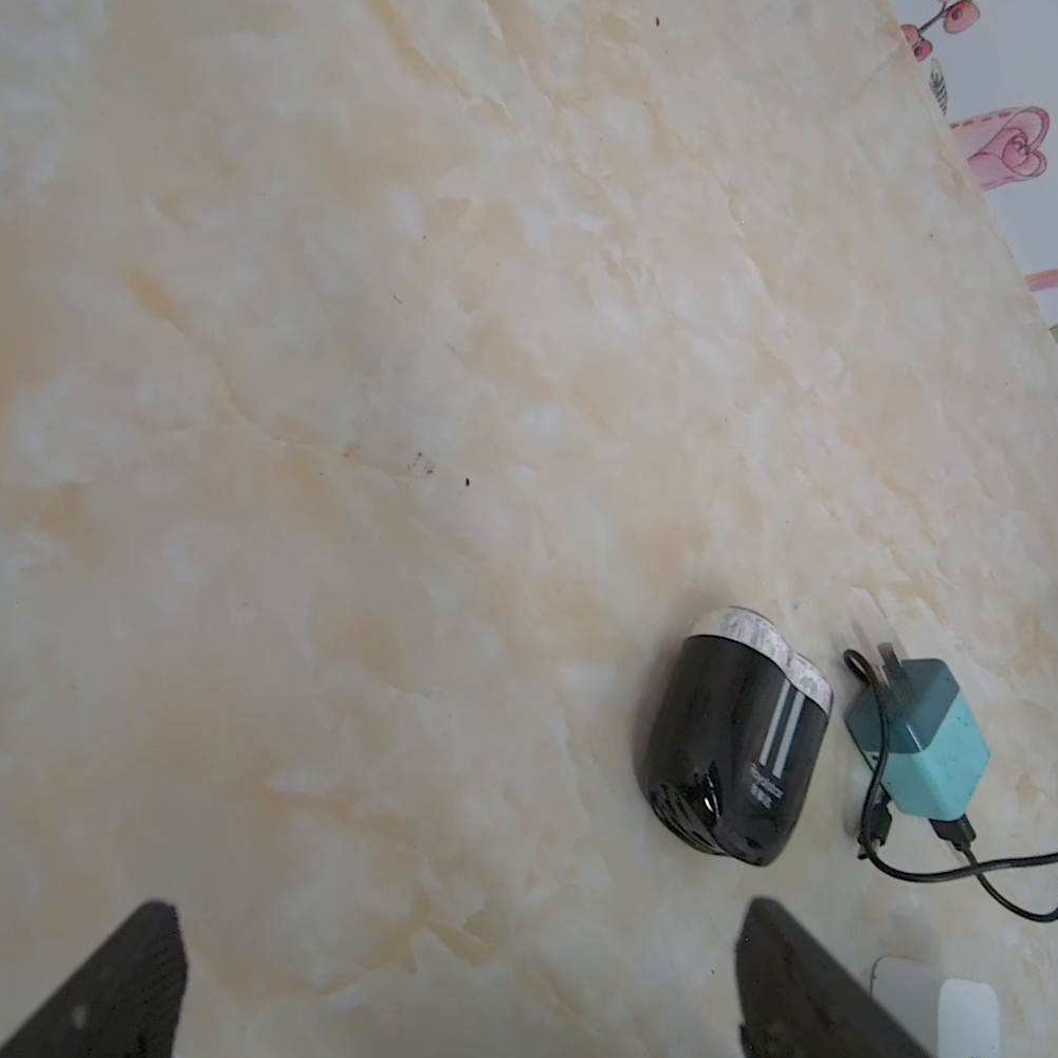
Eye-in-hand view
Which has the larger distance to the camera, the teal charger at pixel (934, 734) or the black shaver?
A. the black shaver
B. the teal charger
B
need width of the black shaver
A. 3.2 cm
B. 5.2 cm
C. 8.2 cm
B
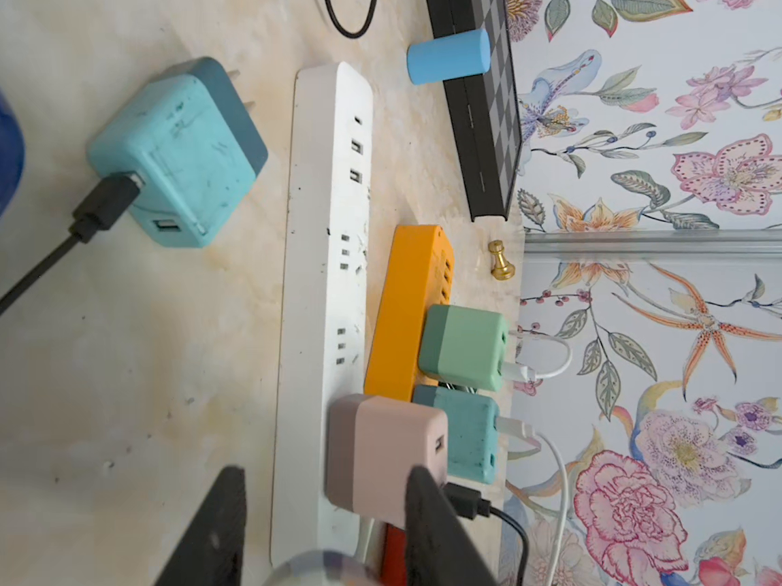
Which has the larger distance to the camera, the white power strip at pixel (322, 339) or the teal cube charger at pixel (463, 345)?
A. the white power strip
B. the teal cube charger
B
